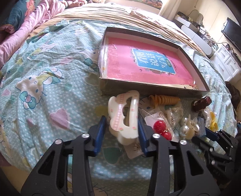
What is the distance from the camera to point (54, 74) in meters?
0.147

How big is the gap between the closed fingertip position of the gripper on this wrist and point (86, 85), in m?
0.080

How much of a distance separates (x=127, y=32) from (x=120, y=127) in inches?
11.22

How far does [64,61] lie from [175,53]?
0.395 metres

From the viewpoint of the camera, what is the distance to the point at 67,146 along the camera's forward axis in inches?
2.44

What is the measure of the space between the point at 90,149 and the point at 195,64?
0.483m

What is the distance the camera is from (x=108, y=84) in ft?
0.410

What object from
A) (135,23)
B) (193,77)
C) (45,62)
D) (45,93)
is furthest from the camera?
(135,23)

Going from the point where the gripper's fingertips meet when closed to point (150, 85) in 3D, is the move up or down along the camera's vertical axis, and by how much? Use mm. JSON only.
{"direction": "up", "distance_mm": 51}

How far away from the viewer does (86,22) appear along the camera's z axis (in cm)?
33.2

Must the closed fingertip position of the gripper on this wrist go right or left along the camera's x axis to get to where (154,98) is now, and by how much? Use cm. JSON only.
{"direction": "right", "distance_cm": 5.7}

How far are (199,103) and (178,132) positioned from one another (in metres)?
0.079

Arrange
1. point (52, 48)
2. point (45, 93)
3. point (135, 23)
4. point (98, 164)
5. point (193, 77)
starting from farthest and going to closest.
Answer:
point (135, 23) > point (193, 77) > point (52, 48) > point (45, 93) > point (98, 164)

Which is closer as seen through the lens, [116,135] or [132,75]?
[116,135]

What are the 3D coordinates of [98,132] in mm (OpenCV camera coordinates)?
(-21, 35, 83)

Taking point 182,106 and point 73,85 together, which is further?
point 182,106

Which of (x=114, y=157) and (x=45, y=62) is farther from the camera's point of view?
(x=45, y=62)

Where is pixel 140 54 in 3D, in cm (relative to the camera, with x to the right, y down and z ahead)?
(5.4, -11.2, 22.9)

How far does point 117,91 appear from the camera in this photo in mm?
140

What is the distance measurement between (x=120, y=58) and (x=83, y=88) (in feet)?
0.372

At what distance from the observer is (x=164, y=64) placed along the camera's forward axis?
0.753 ft

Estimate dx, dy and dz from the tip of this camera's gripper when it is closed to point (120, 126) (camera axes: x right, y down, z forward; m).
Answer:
(0.000, -0.004, -0.039)

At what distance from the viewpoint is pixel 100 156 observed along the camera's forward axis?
0.328 feet

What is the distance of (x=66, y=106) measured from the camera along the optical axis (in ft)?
0.396

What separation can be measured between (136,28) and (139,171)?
0.513 meters

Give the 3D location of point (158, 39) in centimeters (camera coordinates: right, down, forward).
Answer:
(13.6, -20.3, 27.1)

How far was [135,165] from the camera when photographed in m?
0.101
